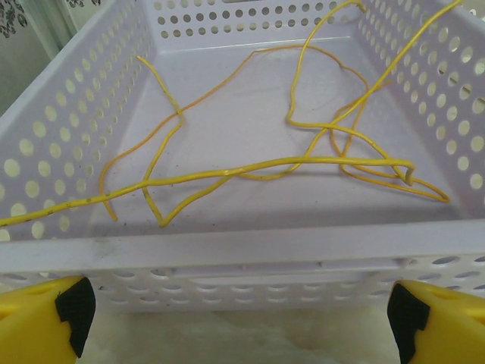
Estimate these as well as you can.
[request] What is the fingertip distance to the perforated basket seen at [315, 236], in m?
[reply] Close to 0.030 m.
